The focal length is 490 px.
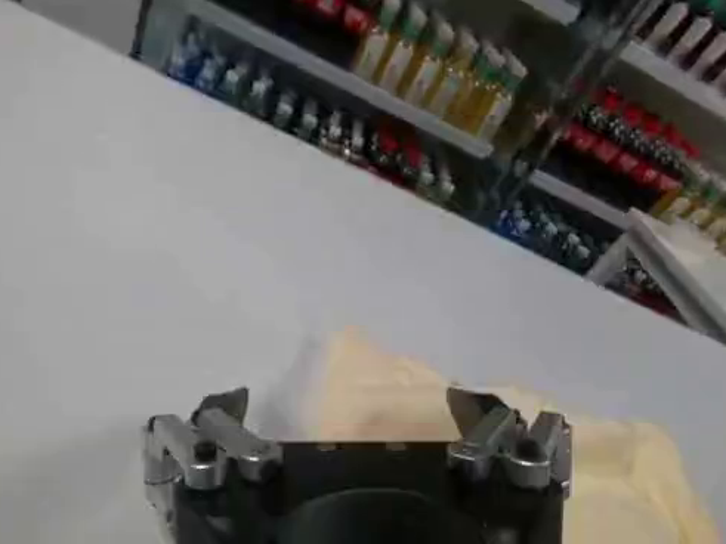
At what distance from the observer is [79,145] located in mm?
354

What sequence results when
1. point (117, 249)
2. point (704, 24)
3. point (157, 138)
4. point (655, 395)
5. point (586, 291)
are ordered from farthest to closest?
point (704, 24) > point (586, 291) > point (655, 395) > point (157, 138) > point (117, 249)

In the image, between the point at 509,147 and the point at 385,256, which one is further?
the point at 509,147

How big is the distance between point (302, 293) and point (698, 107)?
5.736 ft

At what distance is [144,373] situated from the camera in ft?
0.783

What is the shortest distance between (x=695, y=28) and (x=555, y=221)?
0.578 metres

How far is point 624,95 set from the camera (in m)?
1.553

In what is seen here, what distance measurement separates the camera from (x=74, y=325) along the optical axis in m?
0.238

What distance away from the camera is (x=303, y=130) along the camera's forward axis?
1316 millimetres

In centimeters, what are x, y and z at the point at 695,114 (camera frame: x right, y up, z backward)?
(105.2, 50.0, -164.2)

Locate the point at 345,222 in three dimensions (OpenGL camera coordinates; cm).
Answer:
(-1.8, 4.7, -46.8)

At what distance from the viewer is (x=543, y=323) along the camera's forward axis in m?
0.513

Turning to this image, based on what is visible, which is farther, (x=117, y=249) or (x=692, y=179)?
(x=692, y=179)

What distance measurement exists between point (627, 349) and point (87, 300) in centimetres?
54.6

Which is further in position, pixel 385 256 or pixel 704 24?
pixel 704 24

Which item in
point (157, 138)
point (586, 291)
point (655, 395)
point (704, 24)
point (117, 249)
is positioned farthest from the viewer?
point (704, 24)

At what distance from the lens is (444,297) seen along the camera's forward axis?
45.1 centimetres

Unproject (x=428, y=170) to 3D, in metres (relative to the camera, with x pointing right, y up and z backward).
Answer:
(0.186, 0.295, -1.449)

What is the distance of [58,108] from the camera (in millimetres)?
377

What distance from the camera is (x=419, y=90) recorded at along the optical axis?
1280 millimetres

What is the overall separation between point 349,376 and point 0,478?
0.607 feet

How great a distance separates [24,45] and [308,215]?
0.309 m

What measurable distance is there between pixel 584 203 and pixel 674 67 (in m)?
0.379
